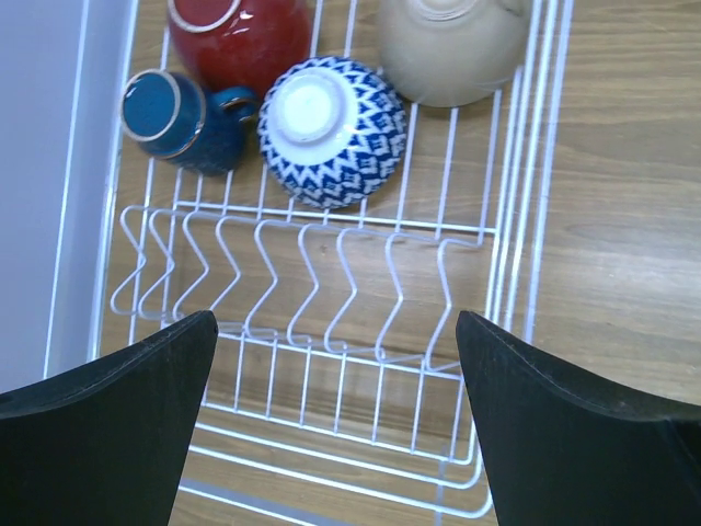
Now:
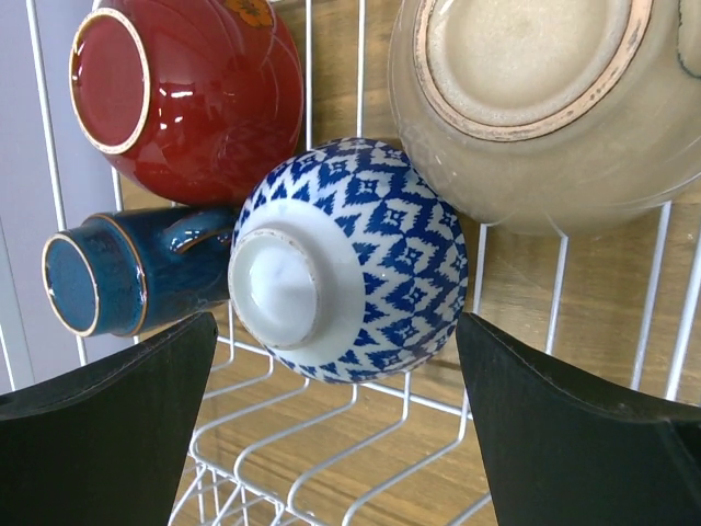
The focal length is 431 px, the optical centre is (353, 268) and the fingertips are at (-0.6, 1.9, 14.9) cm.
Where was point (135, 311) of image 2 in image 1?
[185, 141]
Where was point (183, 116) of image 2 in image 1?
[244, 25]
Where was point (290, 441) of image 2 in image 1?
[272, 299]
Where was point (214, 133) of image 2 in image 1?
[255, 44]
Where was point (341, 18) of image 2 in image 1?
[335, 8]
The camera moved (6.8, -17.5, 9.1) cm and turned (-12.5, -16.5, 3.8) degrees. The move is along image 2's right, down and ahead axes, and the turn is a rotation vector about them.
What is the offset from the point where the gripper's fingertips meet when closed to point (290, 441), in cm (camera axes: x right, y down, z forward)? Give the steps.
Match in image 1: (272, 299)
Lens distortion: small
With the camera's turn undone = (272, 299) rotated by (12.5, 16.5, -3.8) degrees = (397, 205)
Disparity in y = 205 - 441 = -236 px
Pixels from centre = 205 - 268 = -63 px
Depth = (focal length × move down - pixels from centre × move ahead) / disparity = (431 × (-17.5) - (-63) × 9.1) / (-236) = (-7542.5 - (-573.3)) / (-236) = -6969.2 / (-236) = 29.5 cm
Right of the camera = (x - centre x) × depth / focal length = (290 - 353) × 29.5 / 431 = -4.3 cm
Down from the camera = (y - centre y) × depth / focal length = (441 - 268) × 29.5 / 431 = 11.8 cm
From the fingertips = (right, down, depth) - fingertips = (-4.3, 11.8, 29.5) - (-0.6, 1.9, 14.9) = (-3.7, 9.9, 14.6) cm
Is that point where the fingertips would close? no
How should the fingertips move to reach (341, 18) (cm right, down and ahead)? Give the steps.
Match in image 1: (335, 8)
Lens distortion: small
With the camera's turn undone = (335, 8) rotated by (12.5, 16.5, -3.8) degrees = (445, -155)
Disparity in y = -155 - 18 = -173 px
Pixels from centre = -155 - 268 = -423 px
Depth = (focal length × move down - pixels from centre × move ahead) / disparity = (431 × (-17.5) - (-423) × 9.1) / (-173) = (-7542.5 - (-3849.3)) / (-173) = -3693.2 / (-173) = 21.3 cm
Right of the camera = (x - centre x) × depth / focal length = (341 - 353) × 21.3 / 431 = -0.6 cm
Down from the camera = (y - centre y) × depth / focal length = (18 - 268) × 21.3 / 431 = -12.4 cm
From the fingertips = (right, down, depth) - fingertips = (-0.6, -12.4, 21.3) - (-0.6, 1.9, 14.9) = (0.0, -14.3, 6.4) cm
Is that point where the fingertips would close? no
